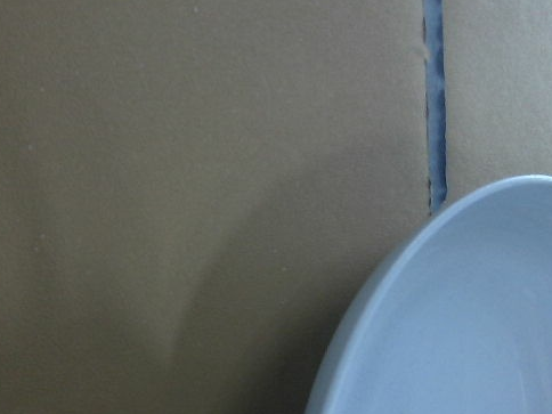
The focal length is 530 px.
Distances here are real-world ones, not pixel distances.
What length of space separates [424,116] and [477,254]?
0.181 feet

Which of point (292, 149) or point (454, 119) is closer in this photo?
point (292, 149)

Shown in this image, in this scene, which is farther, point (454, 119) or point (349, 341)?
point (454, 119)

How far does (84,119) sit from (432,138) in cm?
12.8

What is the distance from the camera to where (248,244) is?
165mm

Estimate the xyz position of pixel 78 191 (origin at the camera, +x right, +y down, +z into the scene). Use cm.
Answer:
(-5.3, -0.4, 14.1)

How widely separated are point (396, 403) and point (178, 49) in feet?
0.444

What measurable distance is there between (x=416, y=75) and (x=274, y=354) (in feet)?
0.377

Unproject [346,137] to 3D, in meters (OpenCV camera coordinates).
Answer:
(0.024, -0.024, 0.185)

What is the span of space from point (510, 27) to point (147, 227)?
17.6 centimetres

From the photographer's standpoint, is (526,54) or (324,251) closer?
(324,251)

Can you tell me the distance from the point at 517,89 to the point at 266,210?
5.21 inches

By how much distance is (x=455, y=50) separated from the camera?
0.699 feet

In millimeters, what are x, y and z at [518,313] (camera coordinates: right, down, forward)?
(97, 43, 215)

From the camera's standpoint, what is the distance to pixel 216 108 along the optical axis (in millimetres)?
161

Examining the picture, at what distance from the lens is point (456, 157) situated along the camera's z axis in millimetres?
212

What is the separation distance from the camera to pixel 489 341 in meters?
0.207

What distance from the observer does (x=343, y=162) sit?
0.606 ft

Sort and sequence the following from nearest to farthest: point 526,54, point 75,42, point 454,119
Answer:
point 75,42, point 454,119, point 526,54

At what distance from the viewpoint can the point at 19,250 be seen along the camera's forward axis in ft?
0.436

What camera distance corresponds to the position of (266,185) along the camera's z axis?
0.555 feet

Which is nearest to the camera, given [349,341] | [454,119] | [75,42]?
[75,42]

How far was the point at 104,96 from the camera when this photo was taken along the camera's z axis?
0.475ft
